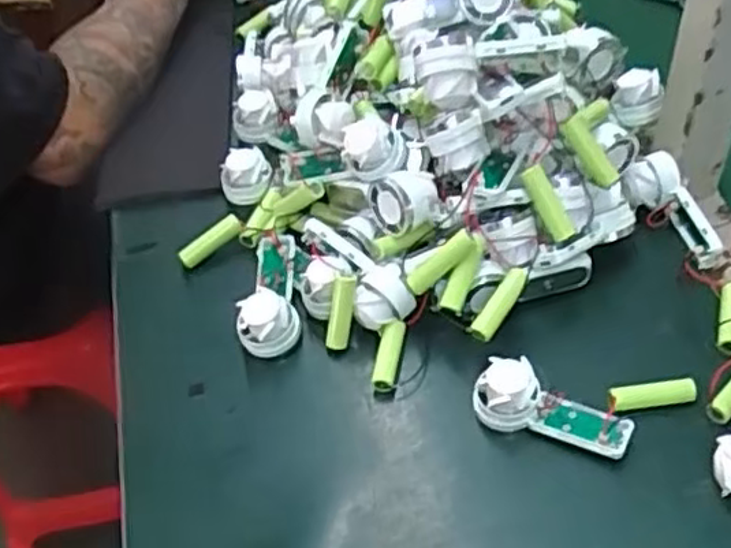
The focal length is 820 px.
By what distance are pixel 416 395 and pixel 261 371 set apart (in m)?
0.11

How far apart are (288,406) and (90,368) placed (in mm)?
601

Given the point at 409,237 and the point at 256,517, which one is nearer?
the point at 256,517

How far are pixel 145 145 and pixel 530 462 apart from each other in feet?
1.54

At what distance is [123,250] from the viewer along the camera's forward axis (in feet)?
2.14

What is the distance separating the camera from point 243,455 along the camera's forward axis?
20.20 inches

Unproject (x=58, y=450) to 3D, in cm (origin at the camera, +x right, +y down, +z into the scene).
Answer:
(-58.6, 33.8, 155.8)

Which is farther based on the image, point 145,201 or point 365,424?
point 145,201

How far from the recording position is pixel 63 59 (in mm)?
718

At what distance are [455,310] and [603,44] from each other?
221 millimetres

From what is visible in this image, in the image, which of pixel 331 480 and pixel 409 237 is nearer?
pixel 331 480

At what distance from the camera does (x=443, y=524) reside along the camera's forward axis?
1.494ft

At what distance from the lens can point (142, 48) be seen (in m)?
0.78

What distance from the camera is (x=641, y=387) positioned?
491mm

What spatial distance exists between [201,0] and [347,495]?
1.895 feet

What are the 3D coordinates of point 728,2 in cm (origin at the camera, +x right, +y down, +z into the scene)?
(21.5, -15.9, 49.8)

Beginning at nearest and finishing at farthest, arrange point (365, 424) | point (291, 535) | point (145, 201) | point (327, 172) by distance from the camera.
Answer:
point (291, 535)
point (365, 424)
point (327, 172)
point (145, 201)

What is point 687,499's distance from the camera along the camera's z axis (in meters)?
0.45

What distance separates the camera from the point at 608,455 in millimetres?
466

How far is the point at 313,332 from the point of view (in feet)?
1.86

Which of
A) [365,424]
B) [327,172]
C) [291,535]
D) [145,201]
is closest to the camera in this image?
[291,535]

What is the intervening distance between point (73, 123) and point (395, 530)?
17.24 inches

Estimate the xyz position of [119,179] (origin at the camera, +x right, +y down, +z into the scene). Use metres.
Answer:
(-0.216, -0.081, 0.742)
